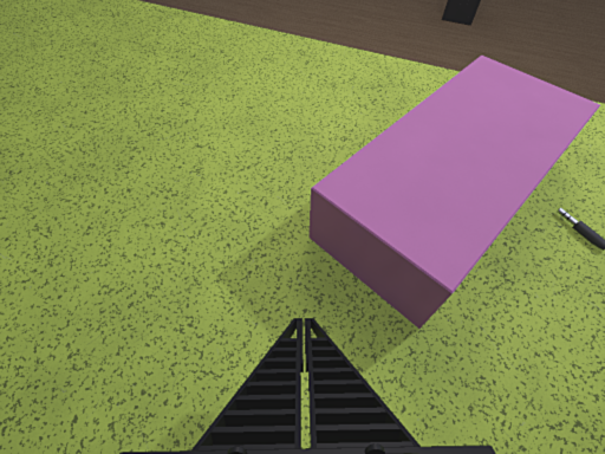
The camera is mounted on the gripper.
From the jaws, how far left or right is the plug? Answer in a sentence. Relative to the jaws, the side-to-side position of the plug is 18.7 cm right.
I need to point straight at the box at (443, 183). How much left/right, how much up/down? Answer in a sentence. Lining the jaws up with the box requires a translation of 7.8 cm right and 4.5 cm up.
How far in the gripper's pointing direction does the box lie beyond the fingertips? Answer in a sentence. The along-axis distance from the fingertips to the box works out to 6.0 cm.
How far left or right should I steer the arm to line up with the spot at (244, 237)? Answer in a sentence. Relative to the jaws, the side-to-side position of the spot at (244, 237) is 3.9 cm left.
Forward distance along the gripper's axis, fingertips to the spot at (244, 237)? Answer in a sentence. The fingertips would draw even with the spot at (244, 237) after a forward move of 8.6 cm.
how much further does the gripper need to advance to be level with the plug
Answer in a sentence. To be level with the plug, the gripper must still advance 8.4 cm.
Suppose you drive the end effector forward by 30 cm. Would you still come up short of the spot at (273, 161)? Nope
